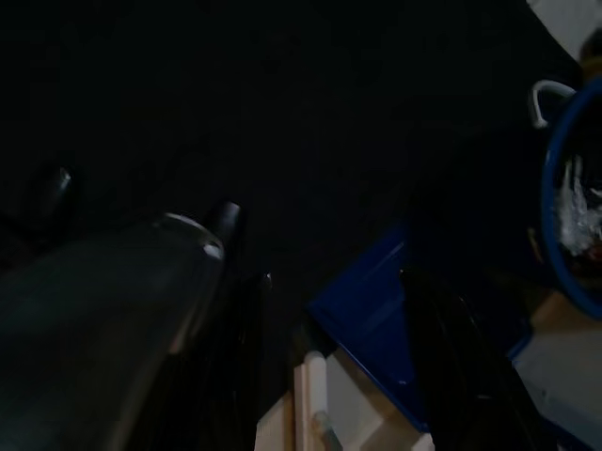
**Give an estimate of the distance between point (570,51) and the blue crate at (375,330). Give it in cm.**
66.2

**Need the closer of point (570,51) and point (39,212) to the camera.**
point (39,212)

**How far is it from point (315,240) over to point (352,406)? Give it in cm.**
28.4

